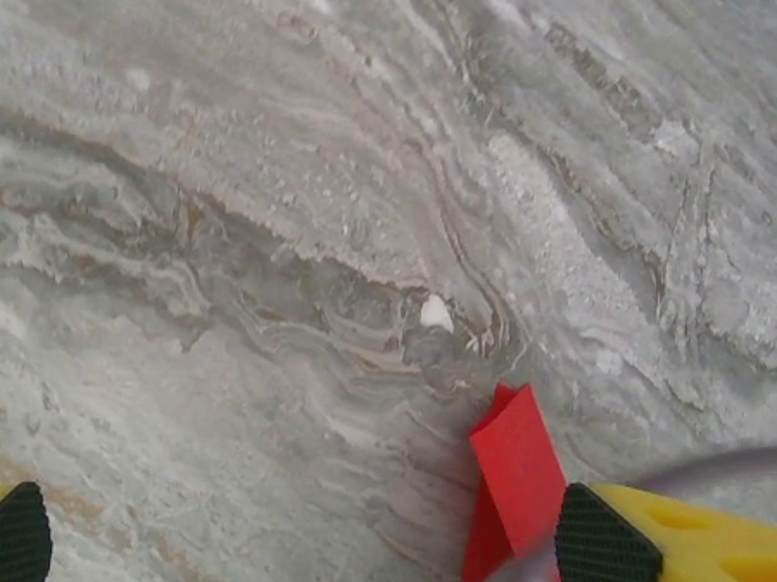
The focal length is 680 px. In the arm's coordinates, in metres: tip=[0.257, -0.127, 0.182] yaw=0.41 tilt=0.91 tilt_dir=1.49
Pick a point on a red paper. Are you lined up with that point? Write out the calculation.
Red paper: at (520, 494)
Going straight down, the gripper lands at: (52, 504)
Error right in the image ~ 0.201 m
Error up in the image ~ 0.002 m
Image right, in the arm's axes = (cos(yaw), sin(yaw)) = (cos(0.41), sin(0.41)) = (0.917, 0.399)
Image up, in the arm's axes = (-sin(yaw), cos(yaw)) = (-0.399, 0.917)
Move = error right * image right + error up * image up = 0.201 * (0.917, 0.399) + 0.002 * (-0.399, 0.917) = (0.184, 0.082) m
Goal = tip + move = (0.257, -0.127) + (0.184, 0.082) = (0.441, -0.045) m
Distance to move = sqrt(0.184**2 + 0.082**2) = 0.201 m
Lined up (within 0.02 m)? 0.201 >= 0.02, so no
